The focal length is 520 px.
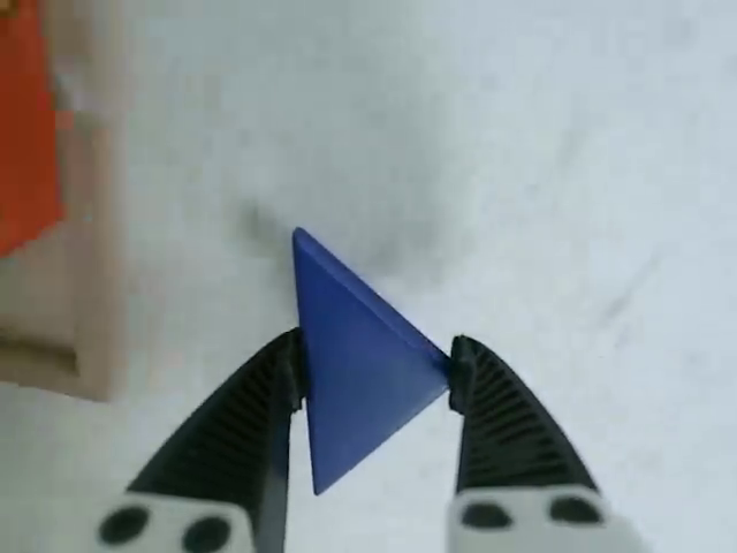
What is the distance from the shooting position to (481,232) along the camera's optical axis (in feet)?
0.430

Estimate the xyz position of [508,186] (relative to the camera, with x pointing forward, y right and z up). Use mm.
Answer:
(125, 31, 22)

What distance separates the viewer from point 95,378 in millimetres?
158

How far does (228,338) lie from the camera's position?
0.501 feet

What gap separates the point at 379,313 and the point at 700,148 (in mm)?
82

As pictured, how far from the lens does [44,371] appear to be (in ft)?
0.501

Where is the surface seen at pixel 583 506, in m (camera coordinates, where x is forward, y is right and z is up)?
(0.074, 0.029, -0.033)

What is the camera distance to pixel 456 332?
147mm

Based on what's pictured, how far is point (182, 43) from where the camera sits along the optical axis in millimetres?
112

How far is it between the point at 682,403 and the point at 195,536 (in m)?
0.143

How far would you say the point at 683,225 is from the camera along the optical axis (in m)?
0.127

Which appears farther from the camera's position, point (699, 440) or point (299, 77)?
point (699, 440)

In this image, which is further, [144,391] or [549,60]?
[144,391]

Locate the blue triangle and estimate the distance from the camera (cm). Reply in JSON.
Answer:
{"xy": [357, 370], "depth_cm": 12.4}

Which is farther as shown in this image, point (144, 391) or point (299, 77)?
point (144, 391)

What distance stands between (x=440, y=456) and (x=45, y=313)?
0.418ft

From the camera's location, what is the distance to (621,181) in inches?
4.83
